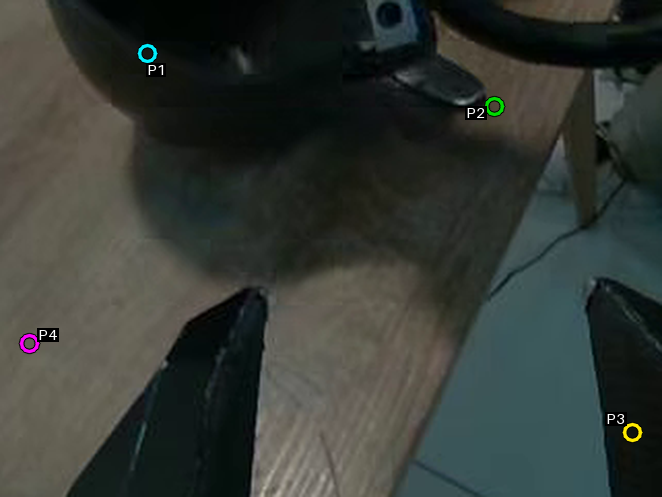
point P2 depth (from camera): 10.0 inches
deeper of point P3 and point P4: Point P4
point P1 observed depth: 7.7 inches
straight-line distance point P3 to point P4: 6.6 inches
